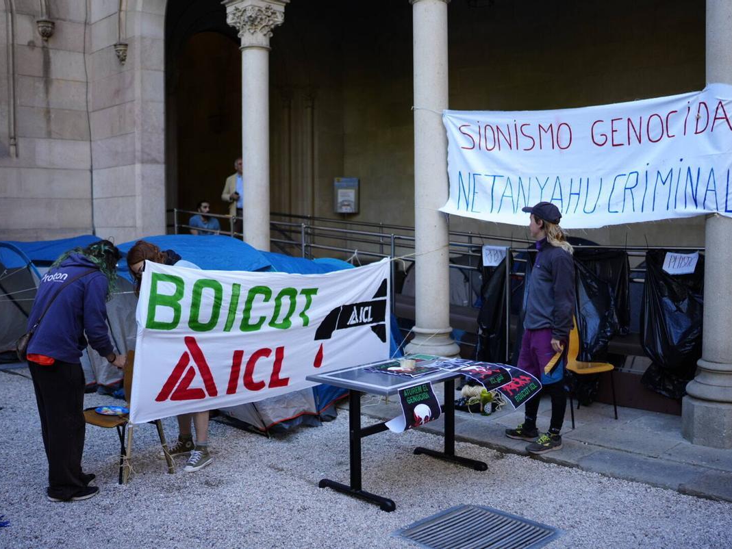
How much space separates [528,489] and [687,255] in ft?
9.74

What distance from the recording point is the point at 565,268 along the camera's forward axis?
19.6ft

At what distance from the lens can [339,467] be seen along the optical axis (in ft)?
20.0

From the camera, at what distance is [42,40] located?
13.2m

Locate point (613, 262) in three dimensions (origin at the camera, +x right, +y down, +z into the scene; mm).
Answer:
(2437, -118, 7614)

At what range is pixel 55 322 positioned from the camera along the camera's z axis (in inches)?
209

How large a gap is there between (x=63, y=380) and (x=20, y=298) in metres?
6.28

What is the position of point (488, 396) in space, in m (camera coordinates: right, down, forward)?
(1.18, 1.17, 7.42)

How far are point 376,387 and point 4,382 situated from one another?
6451 mm

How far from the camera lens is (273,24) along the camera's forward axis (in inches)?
424

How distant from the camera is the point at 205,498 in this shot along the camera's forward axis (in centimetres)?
543

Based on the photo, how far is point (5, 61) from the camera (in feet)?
42.5

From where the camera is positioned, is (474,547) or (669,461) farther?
(669,461)

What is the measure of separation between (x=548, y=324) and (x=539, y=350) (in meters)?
0.24

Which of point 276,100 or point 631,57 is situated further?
point 276,100

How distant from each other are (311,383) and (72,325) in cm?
237

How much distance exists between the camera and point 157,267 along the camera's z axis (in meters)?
5.80

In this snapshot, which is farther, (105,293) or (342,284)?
(342,284)

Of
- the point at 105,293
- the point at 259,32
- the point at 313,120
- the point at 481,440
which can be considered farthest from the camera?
the point at 313,120

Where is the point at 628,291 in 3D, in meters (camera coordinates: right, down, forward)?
(2.59, 0.17, 7.60)

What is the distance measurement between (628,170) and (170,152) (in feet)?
41.4

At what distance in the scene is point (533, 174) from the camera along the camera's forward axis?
24.2 ft

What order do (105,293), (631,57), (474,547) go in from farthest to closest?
(631,57), (105,293), (474,547)
